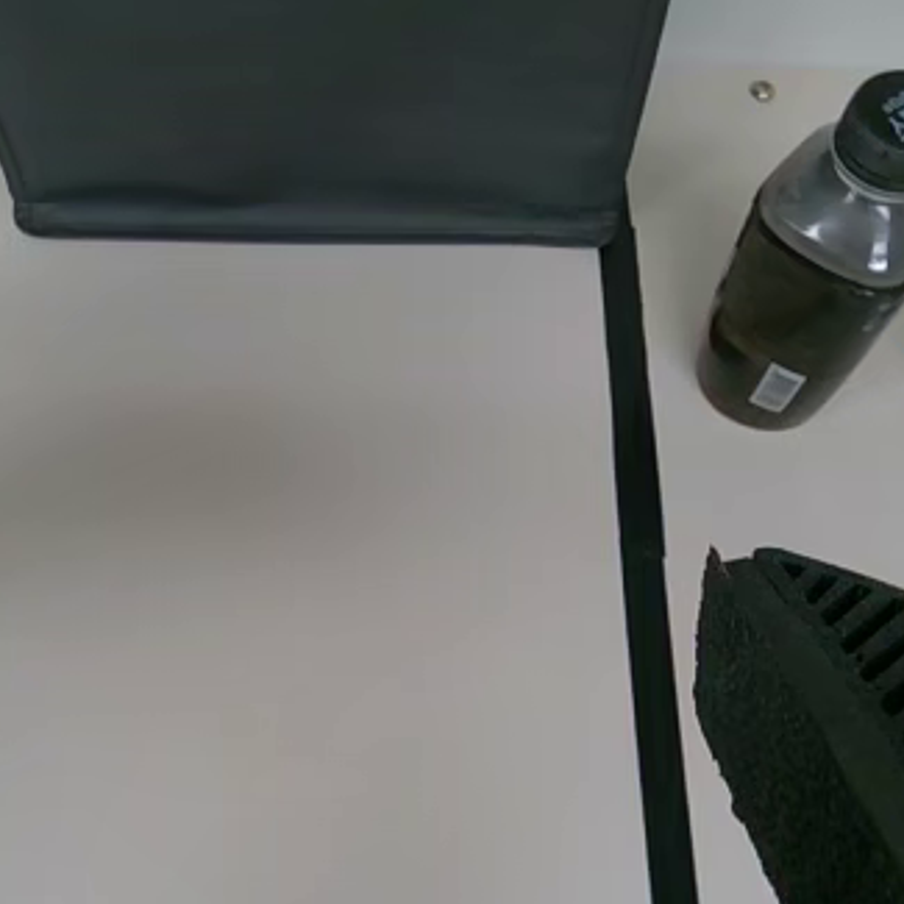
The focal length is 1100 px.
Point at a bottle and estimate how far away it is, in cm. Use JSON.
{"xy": [855, 215], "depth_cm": 38.3}
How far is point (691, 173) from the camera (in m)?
0.57
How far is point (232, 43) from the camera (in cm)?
44.3
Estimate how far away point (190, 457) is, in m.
0.49
